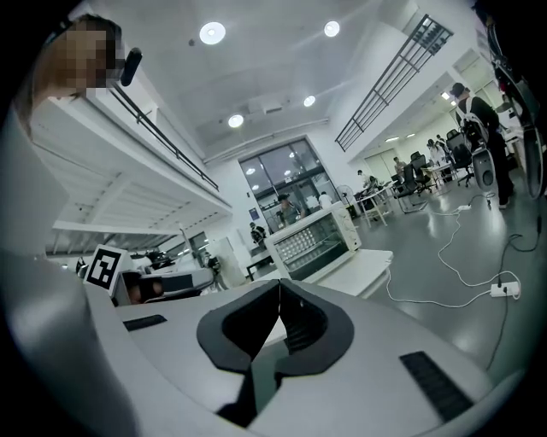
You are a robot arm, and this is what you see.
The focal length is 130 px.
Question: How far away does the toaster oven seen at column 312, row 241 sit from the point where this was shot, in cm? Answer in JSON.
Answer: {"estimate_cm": 78.7}

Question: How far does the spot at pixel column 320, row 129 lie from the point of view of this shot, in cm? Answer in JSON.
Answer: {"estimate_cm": 511.3}

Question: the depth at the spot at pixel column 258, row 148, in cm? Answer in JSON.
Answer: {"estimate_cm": 492.9}

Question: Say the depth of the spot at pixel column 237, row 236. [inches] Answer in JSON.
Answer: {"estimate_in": 171.3}

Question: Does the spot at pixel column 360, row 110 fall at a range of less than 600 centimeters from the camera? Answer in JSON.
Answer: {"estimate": true}

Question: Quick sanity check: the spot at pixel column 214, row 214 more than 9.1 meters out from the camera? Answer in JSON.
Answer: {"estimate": false}

